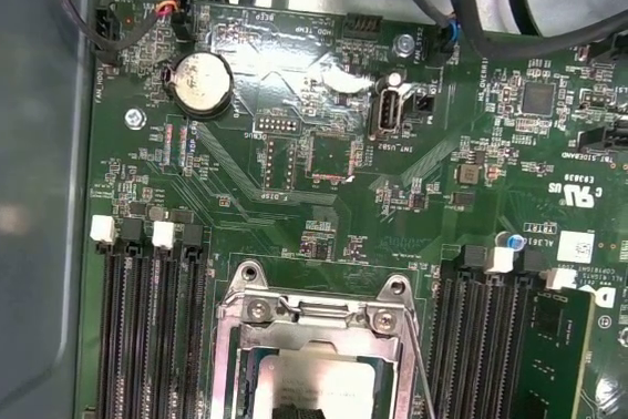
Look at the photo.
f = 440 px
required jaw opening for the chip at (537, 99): 1.1 centimetres
